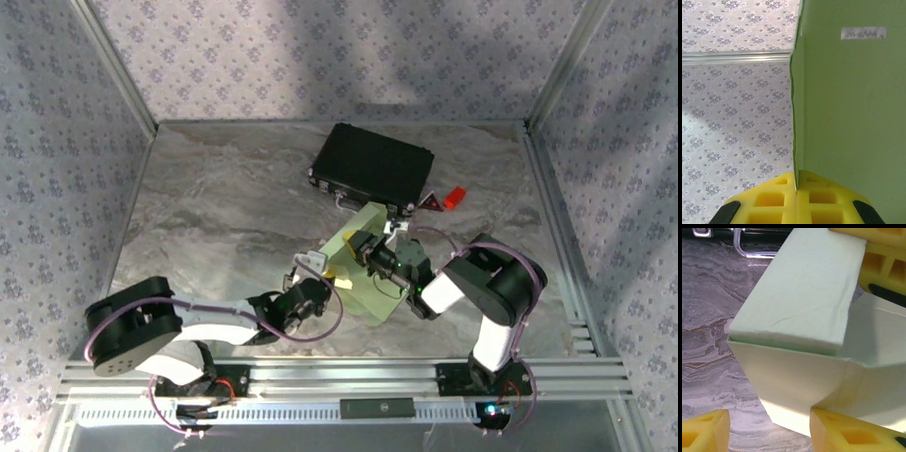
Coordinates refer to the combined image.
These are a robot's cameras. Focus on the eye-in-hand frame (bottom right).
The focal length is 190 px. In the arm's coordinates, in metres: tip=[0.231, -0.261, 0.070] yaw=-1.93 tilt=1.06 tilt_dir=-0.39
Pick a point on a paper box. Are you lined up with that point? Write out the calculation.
Paper box: pixel (798, 376)
Spot straight below the gripper: (765, 439)
Error right in the image: about 0.009 m
Error up in the image: about 0.007 m
Image right, in the arm's axes = (cos(yaw), sin(yaw)) = (cos(-1.93), sin(-1.93)) = (-0.352, -0.936)
Image up, in the arm's axes = (-sin(yaw), cos(yaw)) = (0.936, -0.352)
Move = error right * image right + error up * image up = 0.009 * (-0.352, -0.936) + 0.007 * (0.936, -0.352) = (0.003, -0.011) m
New position = tip + move = (0.231, -0.261) + (0.003, -0.011) = (0.234, -0.272) m
Distance to move = sqrt(0.003^2 + (-0.011)^2) = 0.011 m
Lined up (within 0.02 m)? 0.011 < 0.02, so yes
